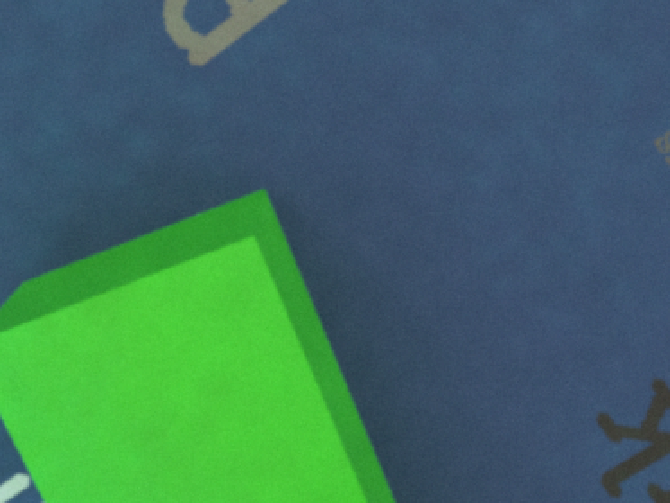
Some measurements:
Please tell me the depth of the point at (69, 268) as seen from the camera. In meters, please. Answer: Looks like 0.128m.
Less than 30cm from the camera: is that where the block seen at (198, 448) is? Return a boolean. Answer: True
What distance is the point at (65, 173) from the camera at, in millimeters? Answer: Its depth is about 128mm.
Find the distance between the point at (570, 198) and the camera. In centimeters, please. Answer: Roughly 13.0cm.
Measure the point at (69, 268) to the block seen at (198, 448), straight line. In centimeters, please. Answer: Approximately 3.1cm.
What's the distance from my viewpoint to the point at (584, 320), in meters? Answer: Close to 0.134m.
